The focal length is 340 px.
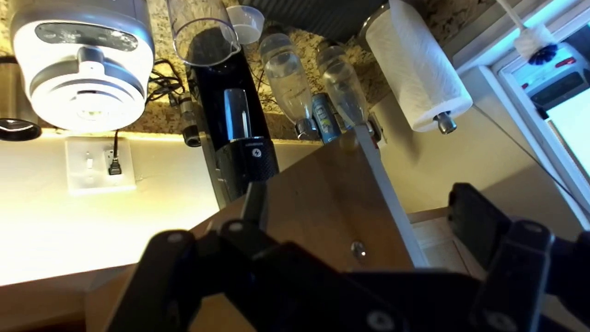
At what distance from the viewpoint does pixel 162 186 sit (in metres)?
0.81

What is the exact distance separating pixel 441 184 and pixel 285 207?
84.3 cm

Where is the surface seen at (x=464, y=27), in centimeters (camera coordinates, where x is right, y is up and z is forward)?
(43.6, 36.3, 88.2)

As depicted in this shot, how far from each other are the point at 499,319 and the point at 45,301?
417 millimetres

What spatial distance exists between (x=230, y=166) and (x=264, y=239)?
541 mm

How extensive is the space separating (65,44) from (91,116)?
0.483ft

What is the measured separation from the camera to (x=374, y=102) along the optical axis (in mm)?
1118

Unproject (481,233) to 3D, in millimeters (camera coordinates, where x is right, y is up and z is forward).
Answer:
(73, -26, 134)

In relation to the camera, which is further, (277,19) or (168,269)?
(277,19)

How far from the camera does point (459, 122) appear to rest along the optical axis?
2.963 ft

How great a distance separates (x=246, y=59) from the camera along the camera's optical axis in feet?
2.68

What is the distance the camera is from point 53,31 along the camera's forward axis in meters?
0.49

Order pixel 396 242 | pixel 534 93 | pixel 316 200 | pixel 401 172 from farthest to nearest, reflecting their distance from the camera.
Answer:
pixel 401 172, pixel 534 93, pixel 316 200, pixel 396 242

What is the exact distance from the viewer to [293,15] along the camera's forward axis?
0.77 metres

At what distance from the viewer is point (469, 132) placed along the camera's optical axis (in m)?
0.88

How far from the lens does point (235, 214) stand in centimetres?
22.8

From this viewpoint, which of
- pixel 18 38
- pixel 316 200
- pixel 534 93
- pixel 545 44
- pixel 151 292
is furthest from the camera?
pixel 534 93

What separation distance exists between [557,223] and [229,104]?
0.76m

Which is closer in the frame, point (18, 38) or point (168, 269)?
point (168, 269)

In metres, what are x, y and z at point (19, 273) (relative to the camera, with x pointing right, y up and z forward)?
(-0.494, -0.190, 0.601)

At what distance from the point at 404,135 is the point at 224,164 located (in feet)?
2.02

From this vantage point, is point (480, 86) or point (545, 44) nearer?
point (545, 44)

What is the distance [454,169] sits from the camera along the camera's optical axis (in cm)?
91.8
